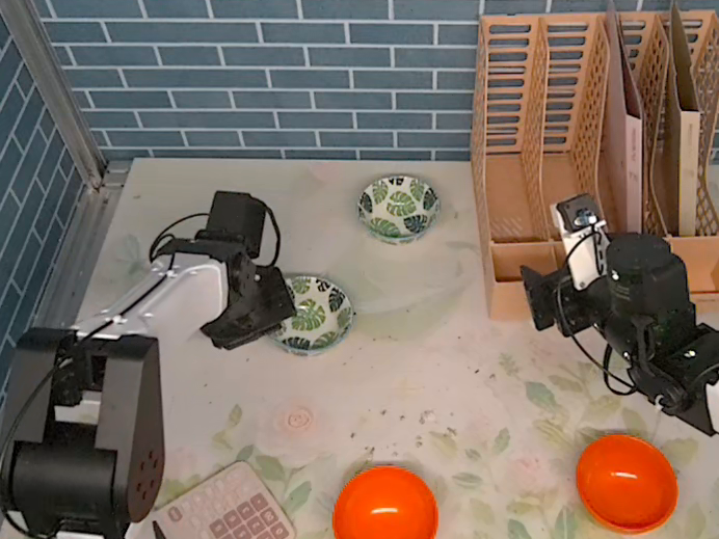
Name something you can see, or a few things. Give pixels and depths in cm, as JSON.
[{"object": "beige desk file organizer", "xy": [571, 108], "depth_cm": 116.7}, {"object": "pink calculator", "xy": [215, 530], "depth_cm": 84.7}]
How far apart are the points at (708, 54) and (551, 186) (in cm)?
29.4
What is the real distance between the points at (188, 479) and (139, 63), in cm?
59.7
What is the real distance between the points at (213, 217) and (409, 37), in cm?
43.8
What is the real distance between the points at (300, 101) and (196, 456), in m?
0.540
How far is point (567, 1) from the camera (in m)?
1.043
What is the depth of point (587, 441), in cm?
93.7
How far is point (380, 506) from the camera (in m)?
0.853
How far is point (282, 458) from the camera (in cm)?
92.8
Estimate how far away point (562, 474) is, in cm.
91.4
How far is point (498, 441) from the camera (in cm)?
93.9
